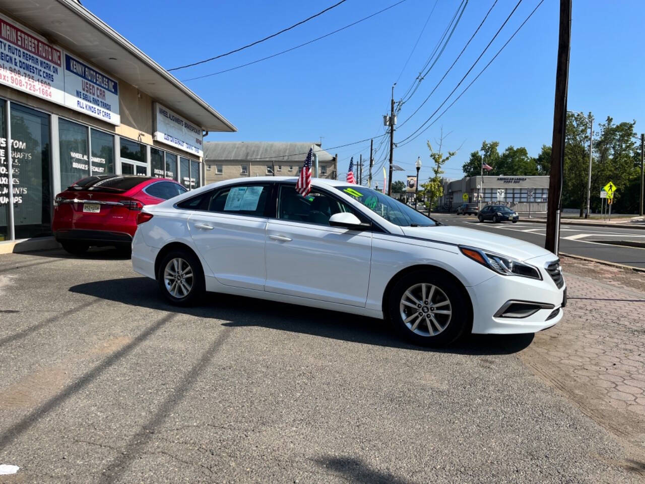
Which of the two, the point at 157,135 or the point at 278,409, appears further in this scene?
the point at 157,135

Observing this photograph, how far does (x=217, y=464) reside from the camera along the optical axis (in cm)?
253

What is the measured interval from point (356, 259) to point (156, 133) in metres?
13.9

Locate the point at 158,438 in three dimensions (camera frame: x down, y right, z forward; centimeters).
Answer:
(110, -92, 276)

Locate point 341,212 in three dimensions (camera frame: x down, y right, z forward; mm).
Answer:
(-310, 200, 5086)

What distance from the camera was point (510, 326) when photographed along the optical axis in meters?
4.29

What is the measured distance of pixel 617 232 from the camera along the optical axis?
84.7ft

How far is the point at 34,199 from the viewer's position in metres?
10.4

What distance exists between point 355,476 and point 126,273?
6.32 metres

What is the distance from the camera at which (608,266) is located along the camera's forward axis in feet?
37.6

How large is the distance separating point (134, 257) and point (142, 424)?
3514mm

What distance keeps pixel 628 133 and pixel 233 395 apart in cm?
6732

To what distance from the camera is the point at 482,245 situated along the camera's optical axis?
175 inches

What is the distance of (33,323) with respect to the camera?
4.82 metres

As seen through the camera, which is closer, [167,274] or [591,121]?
[167,274]

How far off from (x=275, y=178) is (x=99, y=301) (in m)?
2.58

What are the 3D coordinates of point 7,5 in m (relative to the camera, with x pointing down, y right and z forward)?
(-4.31, -5.75, 8.98)

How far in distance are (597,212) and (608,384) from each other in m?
80.7

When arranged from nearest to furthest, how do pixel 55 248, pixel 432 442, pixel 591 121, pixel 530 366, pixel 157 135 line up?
pixel 432 442 → pixel 530 366 → pixel 55 248 → pixel 157 135 → pixel 591 121

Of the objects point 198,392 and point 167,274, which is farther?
point 167,274

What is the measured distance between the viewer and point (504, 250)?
4.46 meters

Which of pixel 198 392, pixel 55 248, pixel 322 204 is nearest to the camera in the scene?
pixel 198 392

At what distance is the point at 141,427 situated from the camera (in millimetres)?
2889
